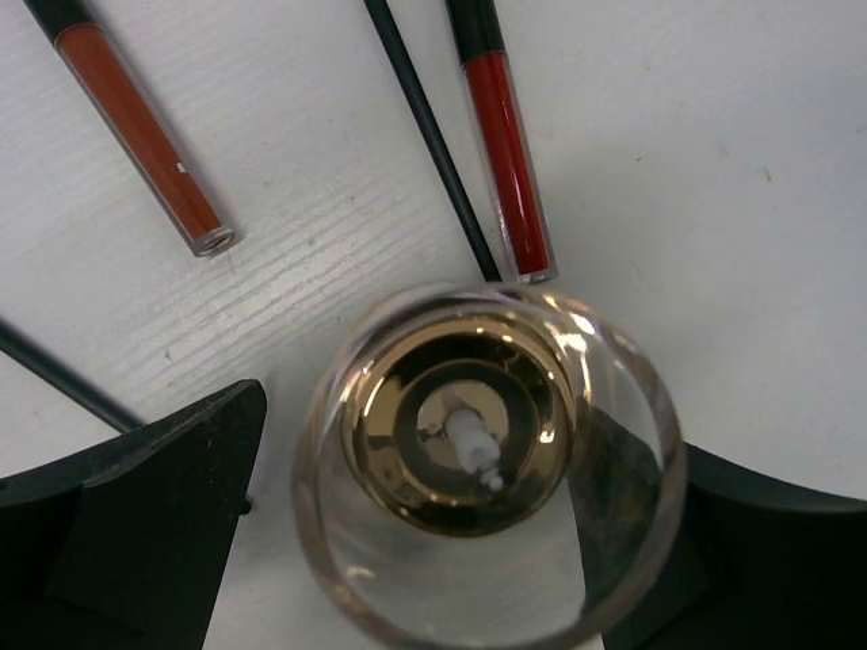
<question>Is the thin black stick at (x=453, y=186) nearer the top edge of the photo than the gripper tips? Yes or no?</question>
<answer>yes</answer>
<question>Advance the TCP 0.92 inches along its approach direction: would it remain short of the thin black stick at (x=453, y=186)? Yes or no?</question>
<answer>yes</answer>
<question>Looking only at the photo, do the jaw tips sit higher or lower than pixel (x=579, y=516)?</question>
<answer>higher</answer>
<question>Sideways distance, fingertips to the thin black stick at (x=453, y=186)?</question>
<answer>0.013 meters right</answer>
